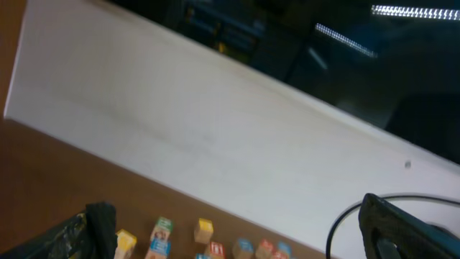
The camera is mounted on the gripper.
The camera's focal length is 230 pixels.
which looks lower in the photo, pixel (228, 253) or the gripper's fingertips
Pixel (228, 253) is lower in the photo.
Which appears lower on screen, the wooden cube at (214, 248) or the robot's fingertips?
In the photo, the wooden cube at (214, 248) appears lower than the robot's fingertips.
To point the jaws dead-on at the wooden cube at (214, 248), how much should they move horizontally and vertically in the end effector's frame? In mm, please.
Shift 30 millimetres to the left and 320 millimetres down.
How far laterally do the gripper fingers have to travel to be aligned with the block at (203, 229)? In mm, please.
55 millimetres to the left or so.
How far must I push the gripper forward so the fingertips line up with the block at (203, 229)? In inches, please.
10.7 inches ahead.
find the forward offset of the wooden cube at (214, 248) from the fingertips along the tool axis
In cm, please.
I'd say 22.4 centimetres.
